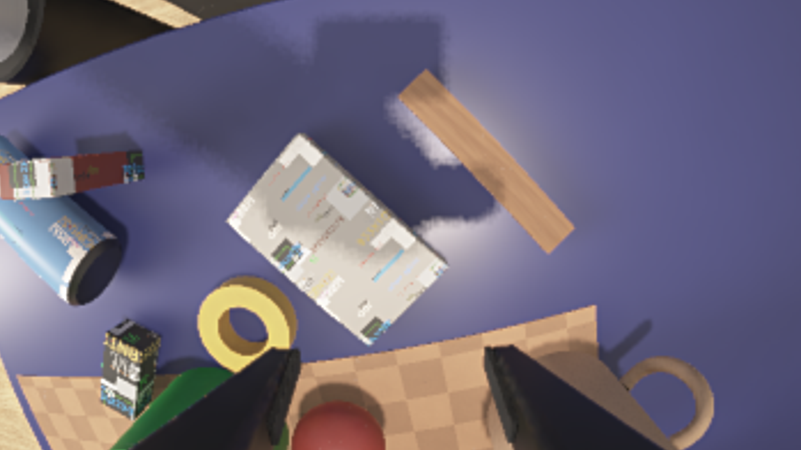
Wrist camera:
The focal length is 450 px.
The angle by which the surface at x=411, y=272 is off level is 0 degrees.
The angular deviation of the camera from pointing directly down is 11 degrees.
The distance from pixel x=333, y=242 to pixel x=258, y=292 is 5 cm.
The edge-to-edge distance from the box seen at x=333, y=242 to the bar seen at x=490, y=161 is 4 cm.
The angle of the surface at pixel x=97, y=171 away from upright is 0 degrees.
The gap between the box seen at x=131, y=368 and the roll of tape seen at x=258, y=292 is 4 cm.
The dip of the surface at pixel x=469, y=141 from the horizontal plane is 0 degrees.
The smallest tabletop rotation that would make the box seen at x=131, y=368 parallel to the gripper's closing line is 69 degrees.
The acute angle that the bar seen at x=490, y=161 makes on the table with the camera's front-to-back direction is 48 degrees.
